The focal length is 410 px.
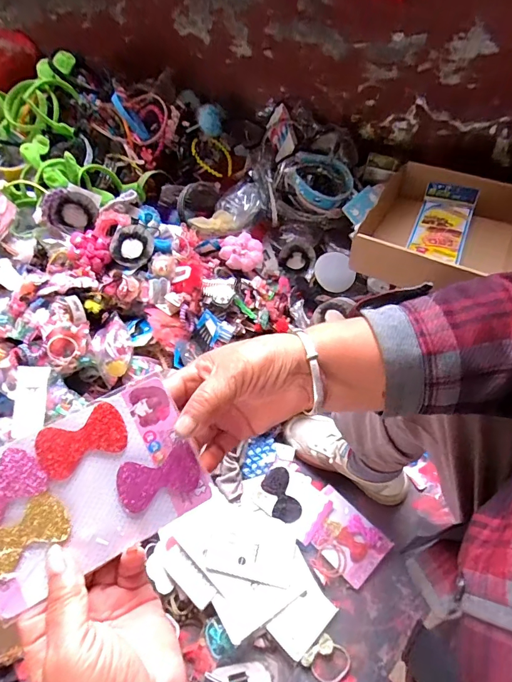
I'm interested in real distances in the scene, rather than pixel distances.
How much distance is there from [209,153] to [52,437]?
3.725ft

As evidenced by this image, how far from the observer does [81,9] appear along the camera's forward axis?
1260mm

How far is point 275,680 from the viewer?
0.63 m

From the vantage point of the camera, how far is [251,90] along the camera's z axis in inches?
49.33

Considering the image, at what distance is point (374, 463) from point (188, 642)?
40.6 cm

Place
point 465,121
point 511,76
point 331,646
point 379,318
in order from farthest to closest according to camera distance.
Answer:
1. point 465,121
2. point 511,76
3. point 331,646
4. point 379,318

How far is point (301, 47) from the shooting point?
43.33 inches

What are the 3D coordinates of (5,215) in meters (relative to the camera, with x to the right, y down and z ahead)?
(-0.543, -0.272, 0.895)

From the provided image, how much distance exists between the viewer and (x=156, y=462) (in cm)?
27.8

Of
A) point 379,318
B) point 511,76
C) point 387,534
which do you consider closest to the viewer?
point 379,318

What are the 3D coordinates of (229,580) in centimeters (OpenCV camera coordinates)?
(-4.2, 38.0, 65.5)

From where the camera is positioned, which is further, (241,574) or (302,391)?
(241,574)

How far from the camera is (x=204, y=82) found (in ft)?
4.29

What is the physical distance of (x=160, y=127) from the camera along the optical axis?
3.676ft

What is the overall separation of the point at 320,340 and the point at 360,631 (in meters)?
0.59

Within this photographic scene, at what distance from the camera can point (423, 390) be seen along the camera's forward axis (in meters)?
0.31

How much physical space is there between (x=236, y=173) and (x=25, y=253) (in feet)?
2.09

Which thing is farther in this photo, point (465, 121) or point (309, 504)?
point (465, 121)

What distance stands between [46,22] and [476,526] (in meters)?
1.76

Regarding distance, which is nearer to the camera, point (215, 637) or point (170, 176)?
point (215, 637)

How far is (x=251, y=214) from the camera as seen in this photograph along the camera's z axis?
104.7 centimetres

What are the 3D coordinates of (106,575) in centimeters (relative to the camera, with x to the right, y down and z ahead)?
(-10.0, 15.7, 27.6)

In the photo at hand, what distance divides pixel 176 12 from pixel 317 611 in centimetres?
147.0
